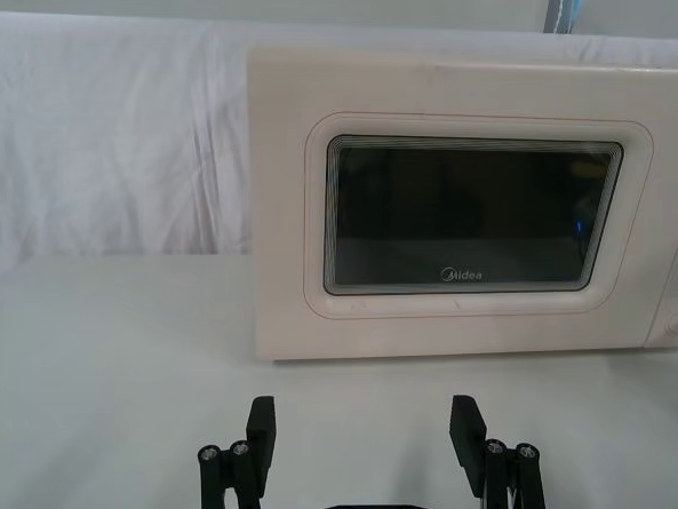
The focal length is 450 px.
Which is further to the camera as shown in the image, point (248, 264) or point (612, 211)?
point (248, 264)

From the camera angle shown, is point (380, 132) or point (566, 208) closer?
point (380, 132)

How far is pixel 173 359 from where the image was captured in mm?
406

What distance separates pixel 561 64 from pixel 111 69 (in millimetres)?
542

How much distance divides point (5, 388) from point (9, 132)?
398mm

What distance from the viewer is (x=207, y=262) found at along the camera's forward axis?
0.596 m

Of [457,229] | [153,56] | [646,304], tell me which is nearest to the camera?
[457,229]

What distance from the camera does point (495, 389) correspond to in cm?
37.8

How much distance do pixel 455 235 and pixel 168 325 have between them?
0.294 meters

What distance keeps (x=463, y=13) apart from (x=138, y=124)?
622mm

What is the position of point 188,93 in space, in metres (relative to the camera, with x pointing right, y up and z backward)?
(-0.204, 0.218, -0.609)

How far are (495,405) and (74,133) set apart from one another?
613 mm

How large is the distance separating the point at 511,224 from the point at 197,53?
1.536ft

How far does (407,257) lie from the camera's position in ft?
1.200

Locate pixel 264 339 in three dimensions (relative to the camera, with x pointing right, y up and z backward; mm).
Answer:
(-62, -71, -379)

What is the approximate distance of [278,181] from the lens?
0.322 m

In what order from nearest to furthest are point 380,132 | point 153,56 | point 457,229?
point 380,132
point 457,229
point 153,56

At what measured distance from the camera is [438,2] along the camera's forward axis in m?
0.837

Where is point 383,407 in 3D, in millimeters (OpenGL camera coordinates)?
(35, -122, -359)

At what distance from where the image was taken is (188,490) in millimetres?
287

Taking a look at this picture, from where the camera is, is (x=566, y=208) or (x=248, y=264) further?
(x=248, y=264)

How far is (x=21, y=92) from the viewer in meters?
0.586

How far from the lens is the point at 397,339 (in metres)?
0.392
